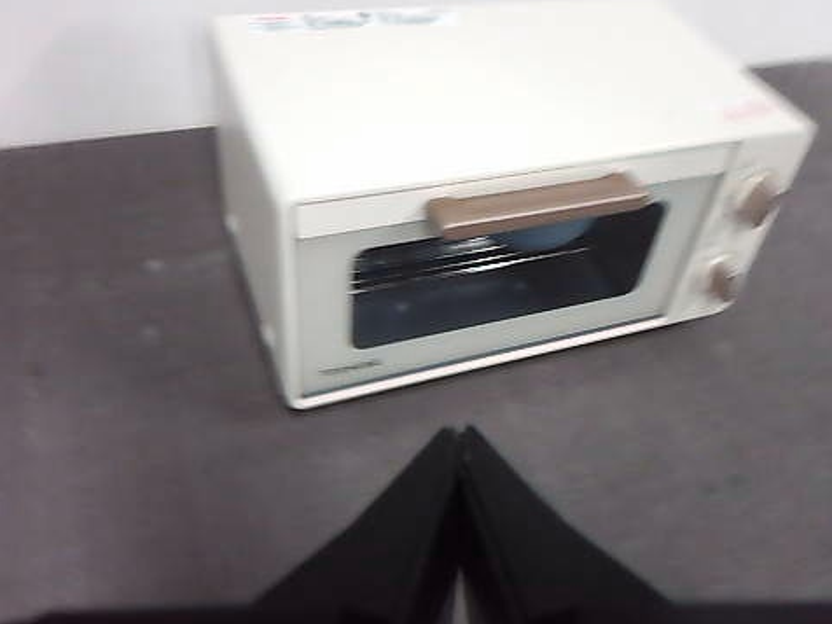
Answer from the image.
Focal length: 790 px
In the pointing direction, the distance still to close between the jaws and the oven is 336 mm.
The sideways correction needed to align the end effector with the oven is 22 mm right.
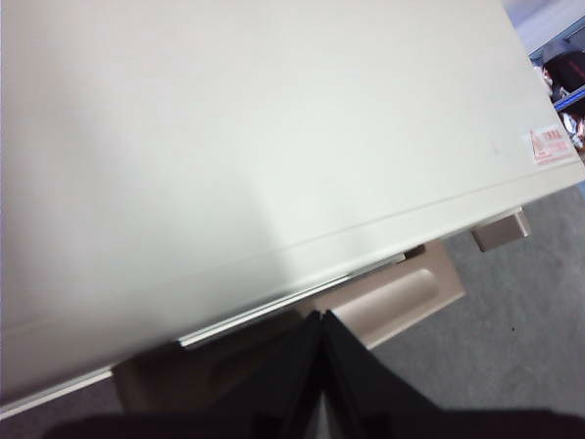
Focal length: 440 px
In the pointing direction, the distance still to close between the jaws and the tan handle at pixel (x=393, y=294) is 39 mm.
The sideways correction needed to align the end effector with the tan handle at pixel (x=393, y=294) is 25 mm right.
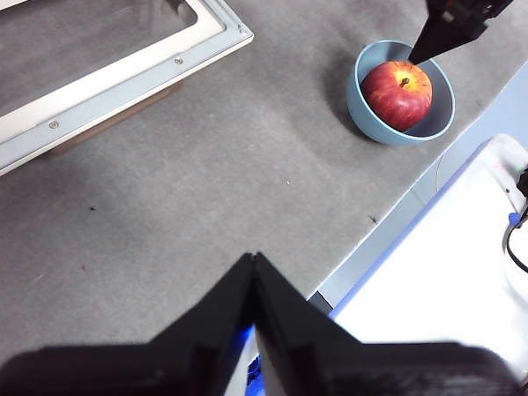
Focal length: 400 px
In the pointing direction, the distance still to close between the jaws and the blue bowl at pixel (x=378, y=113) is 310 mm.
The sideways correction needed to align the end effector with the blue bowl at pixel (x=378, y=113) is 129 mm right.
